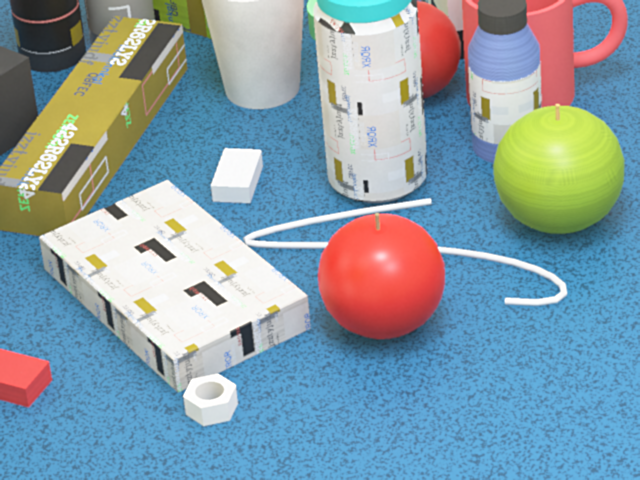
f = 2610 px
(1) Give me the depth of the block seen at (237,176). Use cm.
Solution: 161cm
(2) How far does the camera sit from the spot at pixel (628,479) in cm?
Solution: 138cm
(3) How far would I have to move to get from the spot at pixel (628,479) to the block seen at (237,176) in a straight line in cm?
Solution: 36cm
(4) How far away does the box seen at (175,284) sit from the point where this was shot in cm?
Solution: 151cm
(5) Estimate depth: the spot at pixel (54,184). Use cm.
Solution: 158cm
